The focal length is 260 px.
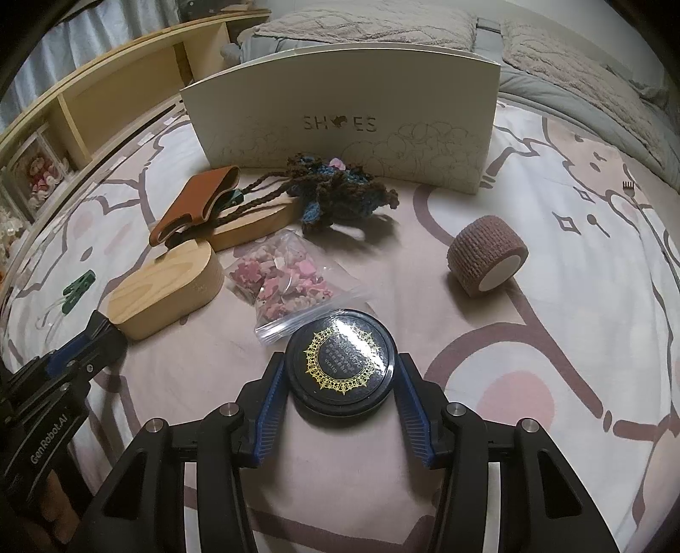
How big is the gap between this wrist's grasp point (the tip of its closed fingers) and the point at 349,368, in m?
0.029

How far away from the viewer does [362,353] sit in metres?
0.104

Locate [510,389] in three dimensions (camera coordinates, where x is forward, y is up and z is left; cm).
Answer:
(10.1, -4.6, -8.0)

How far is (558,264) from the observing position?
5.45 inches

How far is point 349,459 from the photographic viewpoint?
93mm

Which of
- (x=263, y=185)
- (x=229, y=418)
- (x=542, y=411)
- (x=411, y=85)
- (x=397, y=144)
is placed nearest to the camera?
(x=229, y=418)

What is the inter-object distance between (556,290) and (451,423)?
0.126 metres

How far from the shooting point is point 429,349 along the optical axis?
0.389ft

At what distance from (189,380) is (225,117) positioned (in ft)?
0.778

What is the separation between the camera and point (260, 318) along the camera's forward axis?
0.127 meters

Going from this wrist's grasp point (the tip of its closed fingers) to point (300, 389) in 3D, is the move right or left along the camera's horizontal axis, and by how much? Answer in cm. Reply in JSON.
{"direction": "left", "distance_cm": 1.8}

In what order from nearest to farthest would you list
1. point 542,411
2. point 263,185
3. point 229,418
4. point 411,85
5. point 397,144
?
point 229,418
point 542,411
point 411,85
point 397,144
point 263,185

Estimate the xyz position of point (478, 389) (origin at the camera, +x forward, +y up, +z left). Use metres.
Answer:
(0.104, -0.045, -0.063)

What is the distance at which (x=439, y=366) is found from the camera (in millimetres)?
113

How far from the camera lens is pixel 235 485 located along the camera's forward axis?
0.050m

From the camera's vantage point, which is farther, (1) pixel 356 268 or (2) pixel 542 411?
(1) pixel 356 268

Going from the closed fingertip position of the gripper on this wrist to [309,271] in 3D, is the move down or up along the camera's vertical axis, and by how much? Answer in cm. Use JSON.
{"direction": "up", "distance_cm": 4.7}

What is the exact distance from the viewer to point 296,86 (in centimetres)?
15.8

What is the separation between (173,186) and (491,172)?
34.5cm

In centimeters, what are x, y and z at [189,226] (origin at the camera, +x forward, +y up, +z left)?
(16.6, 4.9, 11.3)

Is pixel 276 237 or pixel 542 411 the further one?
pixel 276 237

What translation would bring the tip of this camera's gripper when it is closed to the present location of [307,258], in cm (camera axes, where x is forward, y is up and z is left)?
(0.9, 5.5, 2.0)

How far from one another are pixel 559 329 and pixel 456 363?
7.3 centimetres

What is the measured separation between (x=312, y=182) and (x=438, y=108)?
105 millimetres

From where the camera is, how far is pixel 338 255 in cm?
15.6

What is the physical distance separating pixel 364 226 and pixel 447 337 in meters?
0.089

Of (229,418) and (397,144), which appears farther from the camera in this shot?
(397,144)
